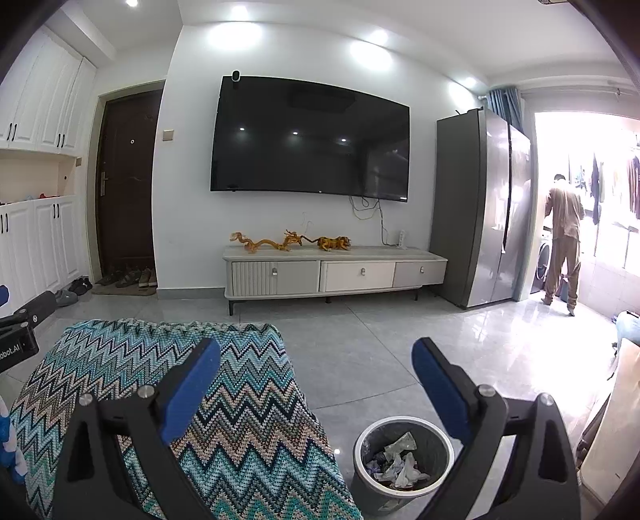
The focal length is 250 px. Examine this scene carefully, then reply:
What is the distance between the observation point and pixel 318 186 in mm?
1713

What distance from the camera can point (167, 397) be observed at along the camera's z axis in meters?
0.068

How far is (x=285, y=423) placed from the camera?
0.308 m

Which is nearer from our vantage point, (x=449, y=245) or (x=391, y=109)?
(x=391, y=109)

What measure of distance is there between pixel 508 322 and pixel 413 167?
1593 mm

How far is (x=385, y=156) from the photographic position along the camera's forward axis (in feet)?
5.825

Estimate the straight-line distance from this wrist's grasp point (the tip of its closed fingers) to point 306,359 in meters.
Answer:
1.137

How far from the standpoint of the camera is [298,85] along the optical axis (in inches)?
56.05

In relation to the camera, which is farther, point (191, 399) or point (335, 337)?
point (335, 337)

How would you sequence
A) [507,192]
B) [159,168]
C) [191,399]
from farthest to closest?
[507,192]
[159,168]
[191,399]

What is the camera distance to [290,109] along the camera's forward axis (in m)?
1.473

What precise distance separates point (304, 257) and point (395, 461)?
1293 millimetres

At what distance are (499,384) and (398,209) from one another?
1593 millimetres

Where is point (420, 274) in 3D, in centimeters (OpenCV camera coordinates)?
(85.7, 3.5, 191.2)

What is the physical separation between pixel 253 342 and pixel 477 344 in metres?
1.469

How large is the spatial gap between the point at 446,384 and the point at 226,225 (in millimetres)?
1739

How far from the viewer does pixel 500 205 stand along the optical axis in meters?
1.589

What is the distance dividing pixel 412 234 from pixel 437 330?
38.29 inches

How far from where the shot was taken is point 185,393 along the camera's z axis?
77 millimetres

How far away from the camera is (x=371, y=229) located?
1.991 m

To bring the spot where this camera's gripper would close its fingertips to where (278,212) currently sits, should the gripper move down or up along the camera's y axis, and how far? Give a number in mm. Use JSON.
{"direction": "up", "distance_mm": 447}

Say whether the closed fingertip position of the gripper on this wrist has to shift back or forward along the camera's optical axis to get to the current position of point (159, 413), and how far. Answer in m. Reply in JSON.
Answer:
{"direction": "back", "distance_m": 0.067}

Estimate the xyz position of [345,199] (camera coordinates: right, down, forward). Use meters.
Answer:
(0.224, -0.551, 1.859)

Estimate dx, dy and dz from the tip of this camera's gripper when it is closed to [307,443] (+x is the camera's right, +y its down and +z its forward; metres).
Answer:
(-0.014, 0.201, 0.146)

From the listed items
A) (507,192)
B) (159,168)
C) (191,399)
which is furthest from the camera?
(507,192)

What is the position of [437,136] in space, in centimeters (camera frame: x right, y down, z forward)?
(116.6, -129.3, 192.1)
